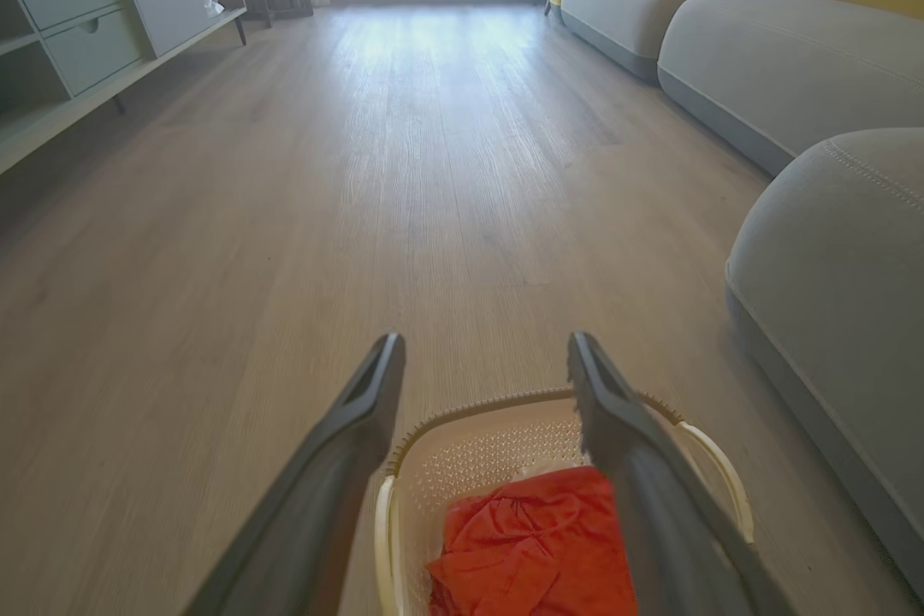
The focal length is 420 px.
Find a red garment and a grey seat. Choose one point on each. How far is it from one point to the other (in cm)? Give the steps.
Red garment: pixel (533, 559), depth ≈ 40.8 cm
Grey seat: pixel (887, 281), depth ≈ 39.7 cm
Difference across the image ≈ 44.0 cm
Depth difference = 40.8 - 39.7 = 1.1 cm
Total distance = sqrt(difference across the image^2 + depth difference^2) = sqrt(44.0^2 + 1.1^2) = 44.0 cm
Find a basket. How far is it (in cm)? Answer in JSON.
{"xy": [469, 450], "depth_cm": 44.7}
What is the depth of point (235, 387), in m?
0.609
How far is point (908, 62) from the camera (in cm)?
73.4
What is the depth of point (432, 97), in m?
1.473
